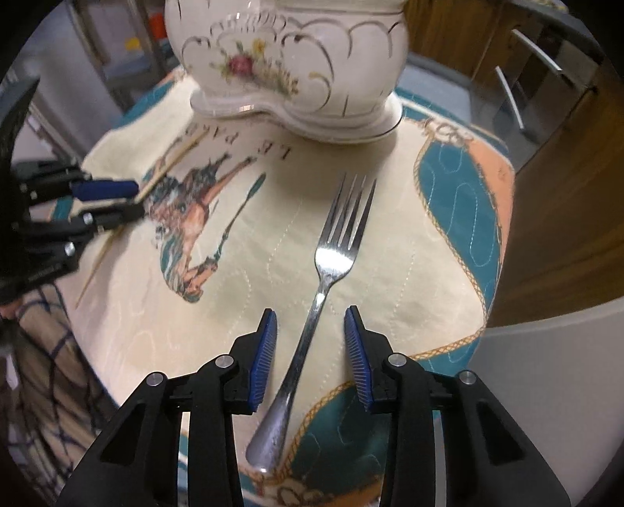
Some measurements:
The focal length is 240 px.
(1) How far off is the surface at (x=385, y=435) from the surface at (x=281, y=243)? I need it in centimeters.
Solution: 12.8 centimeters
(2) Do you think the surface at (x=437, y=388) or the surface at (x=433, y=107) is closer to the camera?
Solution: the surface at (x=437, y=388)
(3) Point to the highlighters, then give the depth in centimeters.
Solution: no highlighters in view
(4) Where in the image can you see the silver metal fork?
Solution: (x=324, y=273)
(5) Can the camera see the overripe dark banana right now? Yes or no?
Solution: no
